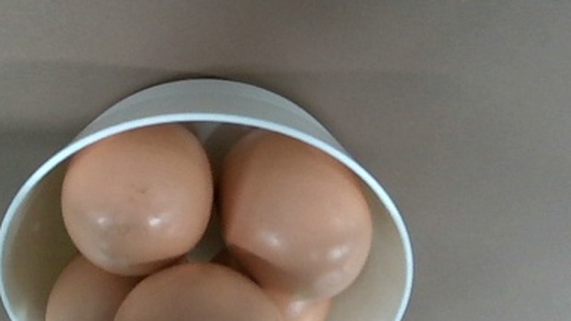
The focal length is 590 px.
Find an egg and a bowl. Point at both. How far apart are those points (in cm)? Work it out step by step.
Egg: pixel (137, 193), depth ≈ 14.8 cm
Bowl: pixel (221, 109), depth ≈ 14.7 cm
Difference across the image ≈ 3.0 cm
Depth difference = 14.8 − 14.7 = 0.1 cm
Distance = √(difference across the image² + depth difference²) = √(3.0² + 0.1²) = 3.0 cm
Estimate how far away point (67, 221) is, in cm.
15.5
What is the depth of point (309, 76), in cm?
18.4
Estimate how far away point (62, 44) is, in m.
0.178
